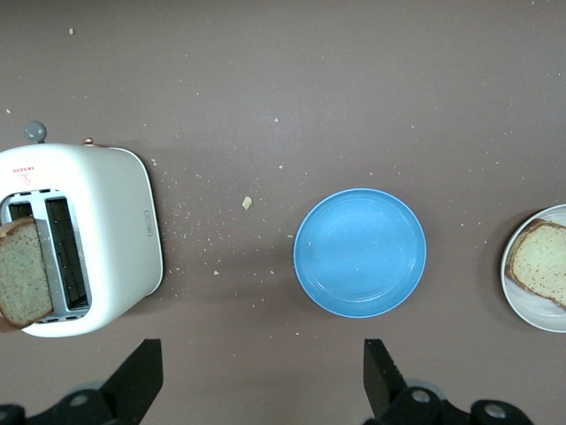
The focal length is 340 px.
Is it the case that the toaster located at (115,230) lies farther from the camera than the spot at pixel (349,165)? No
